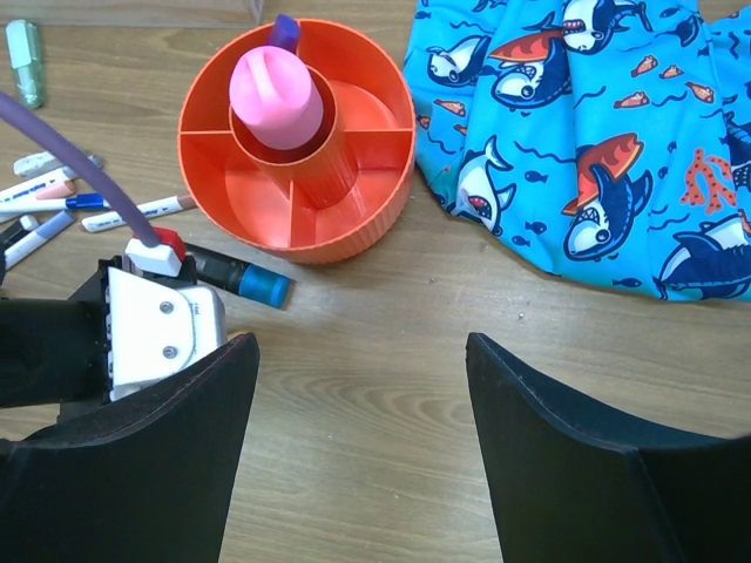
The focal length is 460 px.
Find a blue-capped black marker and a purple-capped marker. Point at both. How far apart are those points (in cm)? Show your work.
Blue-capped black marker: at (220, 270), depth ≈ 36.0 cm
Purple-capped marker: at (285, 32), depth ≈ 27.2 cm
Offset across the image ≈ 15.5 cm
Depth offset = 36.0 − 27.2 = 8.8 cm
Distance = √(offset across the image² + depth offset²) = √(15.5² + 8.8²) = 17.8 cm
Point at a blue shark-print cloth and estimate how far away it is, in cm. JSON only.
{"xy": [584, 123], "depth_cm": 30.0}
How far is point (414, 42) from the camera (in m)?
0.377
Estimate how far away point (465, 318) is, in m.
0.347
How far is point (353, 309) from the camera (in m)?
0.359
